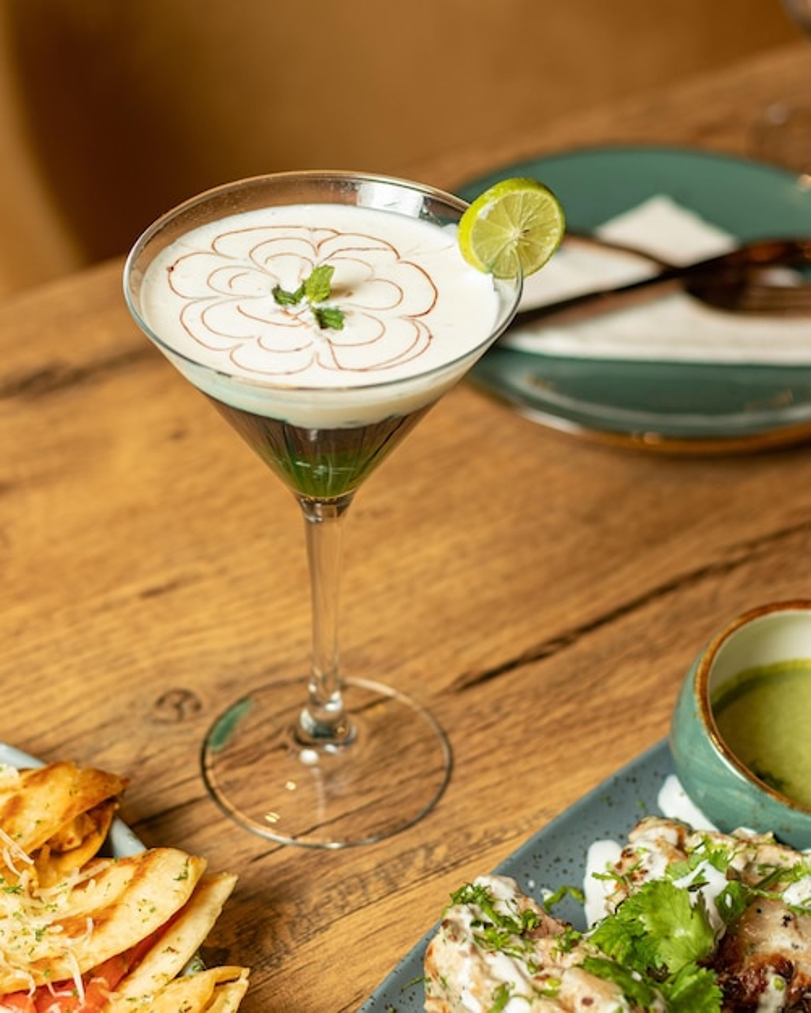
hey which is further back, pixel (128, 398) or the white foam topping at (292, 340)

Pixel (128, 398), it's more distant.

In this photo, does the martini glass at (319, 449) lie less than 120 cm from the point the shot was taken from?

Yes.

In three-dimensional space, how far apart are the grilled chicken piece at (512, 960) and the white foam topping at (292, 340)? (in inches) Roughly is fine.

About 7 in, straight-line.

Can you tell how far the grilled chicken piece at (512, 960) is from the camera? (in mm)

The grilled chicken piece at (512, 960) sits about 557 mm away.

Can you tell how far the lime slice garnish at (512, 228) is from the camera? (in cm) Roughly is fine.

Somewhere near 61 cm.

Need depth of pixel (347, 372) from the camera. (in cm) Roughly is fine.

Its depth is about 57 cm.

